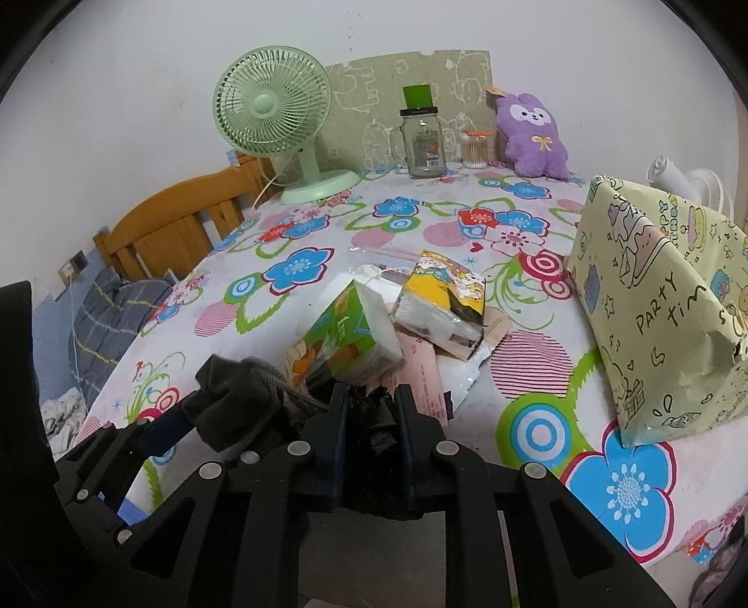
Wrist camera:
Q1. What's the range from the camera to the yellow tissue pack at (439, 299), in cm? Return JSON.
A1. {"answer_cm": 14.4}

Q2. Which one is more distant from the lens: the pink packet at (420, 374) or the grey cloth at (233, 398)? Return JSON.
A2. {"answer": "pink packet"}

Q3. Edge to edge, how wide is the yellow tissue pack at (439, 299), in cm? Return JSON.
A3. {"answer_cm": 4.7}

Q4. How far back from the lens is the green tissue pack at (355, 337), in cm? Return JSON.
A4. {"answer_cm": 13.4}

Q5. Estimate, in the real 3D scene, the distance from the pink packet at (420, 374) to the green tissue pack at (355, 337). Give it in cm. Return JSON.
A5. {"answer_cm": 3.9}

